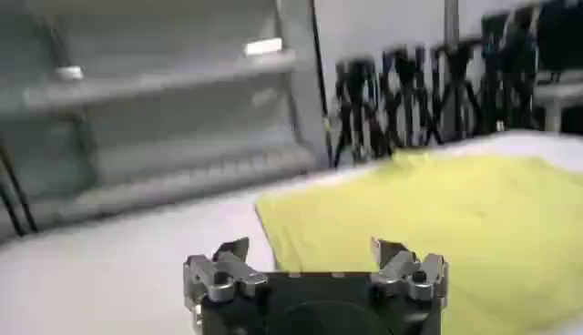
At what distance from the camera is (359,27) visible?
1.627m

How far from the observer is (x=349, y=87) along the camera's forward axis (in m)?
1.279

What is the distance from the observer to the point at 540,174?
499 millimetres

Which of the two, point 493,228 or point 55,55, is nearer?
point 493,228

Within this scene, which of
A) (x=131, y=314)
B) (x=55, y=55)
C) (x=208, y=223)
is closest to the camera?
(x=131, y=314)

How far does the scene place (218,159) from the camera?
1.277 m

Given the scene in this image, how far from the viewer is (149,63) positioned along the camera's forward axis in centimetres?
126.9

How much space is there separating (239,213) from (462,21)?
76.79 inches

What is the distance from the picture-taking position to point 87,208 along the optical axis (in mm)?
1007

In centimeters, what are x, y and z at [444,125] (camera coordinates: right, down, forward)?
(78.6, -23.8, 154.2)

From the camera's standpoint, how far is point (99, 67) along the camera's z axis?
4.052 feet

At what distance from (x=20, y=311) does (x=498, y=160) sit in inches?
30.49

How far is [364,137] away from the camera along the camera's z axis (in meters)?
1.252

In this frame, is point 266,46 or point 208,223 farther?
point 266,46

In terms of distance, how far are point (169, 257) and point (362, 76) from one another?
103.0 centimetres

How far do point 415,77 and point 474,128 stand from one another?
362mm

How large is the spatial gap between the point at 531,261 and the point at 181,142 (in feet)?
4.333

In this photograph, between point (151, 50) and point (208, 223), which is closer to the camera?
point (208, 223)

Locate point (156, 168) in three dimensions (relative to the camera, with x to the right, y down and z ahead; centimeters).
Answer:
(-58.4, -1.1, 128.6)

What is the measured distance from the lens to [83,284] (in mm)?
387

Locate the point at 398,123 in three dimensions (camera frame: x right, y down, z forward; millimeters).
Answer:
(481, -218, 1361)

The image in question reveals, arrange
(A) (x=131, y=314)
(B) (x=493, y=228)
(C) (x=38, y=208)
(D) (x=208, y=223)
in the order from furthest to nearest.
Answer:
(C) (x=38, y=208), (D) (x=208, y=223), (B) (x=493, y=228), (A) (x=131, y=314)

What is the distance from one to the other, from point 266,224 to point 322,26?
1397 mm
